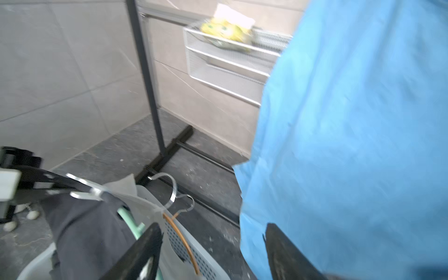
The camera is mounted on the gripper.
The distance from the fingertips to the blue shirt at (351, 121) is 282 millimeters.
